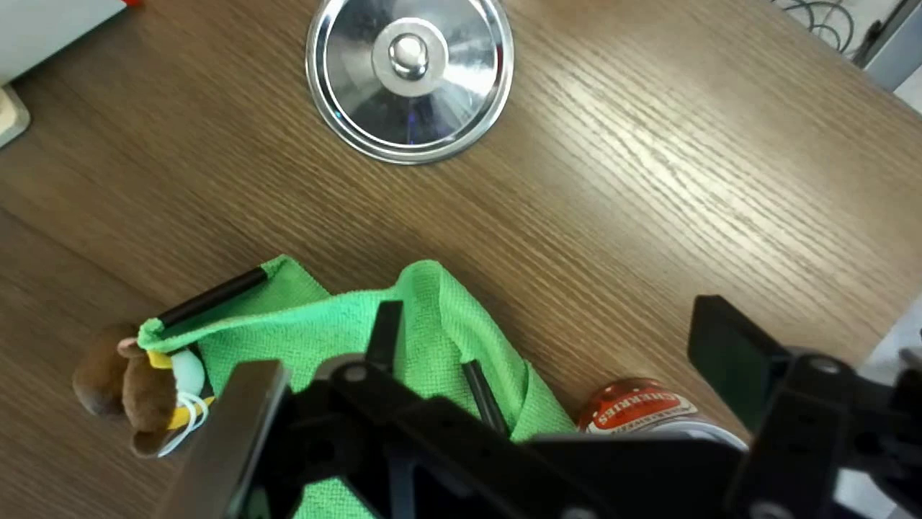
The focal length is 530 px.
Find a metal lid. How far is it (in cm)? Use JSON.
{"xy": [408, 62], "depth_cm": 26.6}
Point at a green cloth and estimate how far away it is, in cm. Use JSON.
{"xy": [299, 325], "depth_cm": 26.0}
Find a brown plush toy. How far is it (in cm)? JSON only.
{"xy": [126, 384], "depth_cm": 23.8}
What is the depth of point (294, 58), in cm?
26.9
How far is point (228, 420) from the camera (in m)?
0.099
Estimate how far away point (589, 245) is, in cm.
27.9
